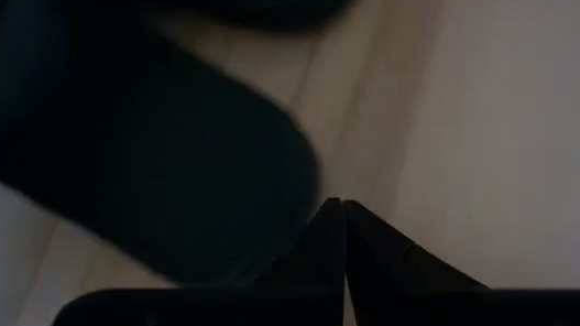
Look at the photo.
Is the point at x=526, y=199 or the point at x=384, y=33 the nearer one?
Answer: the point at x=526, y=199
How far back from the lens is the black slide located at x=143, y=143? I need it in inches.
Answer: 6.0 inches
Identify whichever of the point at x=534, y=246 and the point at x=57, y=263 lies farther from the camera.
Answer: the point at x=57, y=263
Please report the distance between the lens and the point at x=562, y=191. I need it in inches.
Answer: 4.7 inches
